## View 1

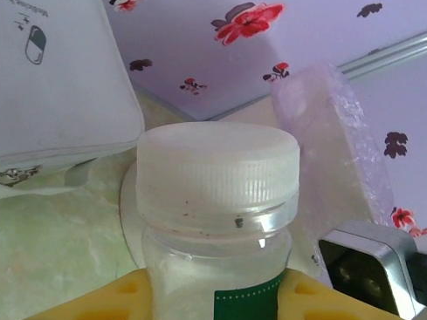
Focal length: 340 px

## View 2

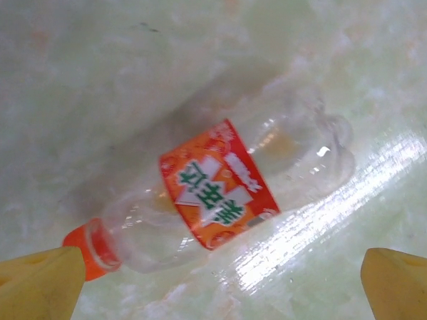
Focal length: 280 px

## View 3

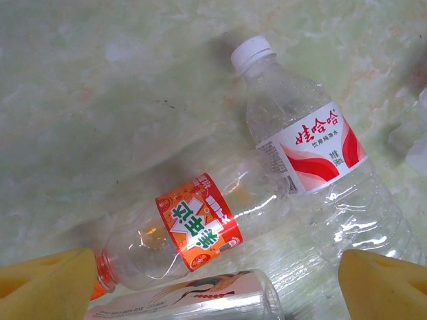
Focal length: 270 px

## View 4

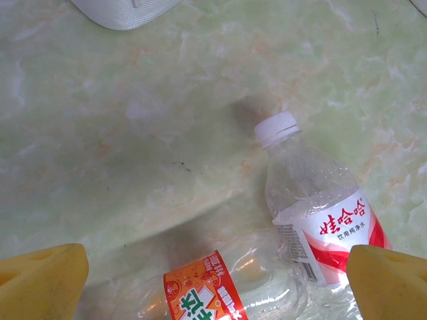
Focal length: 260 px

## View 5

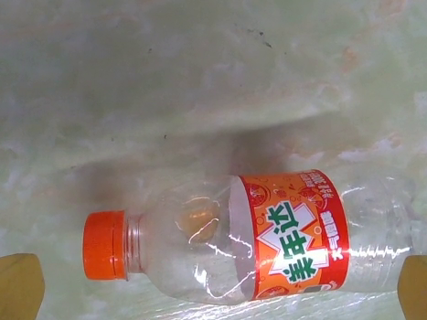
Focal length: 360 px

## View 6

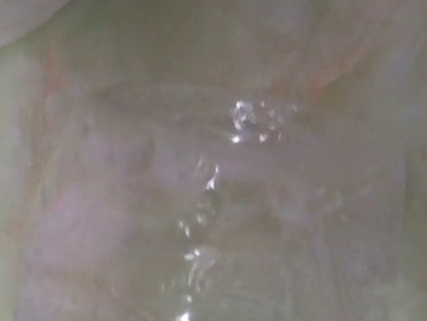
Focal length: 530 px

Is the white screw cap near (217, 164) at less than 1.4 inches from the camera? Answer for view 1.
nope
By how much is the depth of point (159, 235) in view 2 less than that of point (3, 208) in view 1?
7.1 inches
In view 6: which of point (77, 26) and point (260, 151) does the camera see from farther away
point (77, 26)
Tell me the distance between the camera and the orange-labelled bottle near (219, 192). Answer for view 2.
4.9 inches
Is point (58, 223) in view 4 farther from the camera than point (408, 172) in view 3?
nope
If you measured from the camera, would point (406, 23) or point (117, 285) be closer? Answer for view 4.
point (117, 285)
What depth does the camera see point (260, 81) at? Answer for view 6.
4.8 inches
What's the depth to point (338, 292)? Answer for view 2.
7.6 inches
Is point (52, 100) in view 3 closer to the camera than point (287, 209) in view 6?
nope
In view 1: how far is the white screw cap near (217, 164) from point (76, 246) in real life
14.1 inches
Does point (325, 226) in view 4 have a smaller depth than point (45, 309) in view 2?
nope
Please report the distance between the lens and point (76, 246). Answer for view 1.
14.8 inches
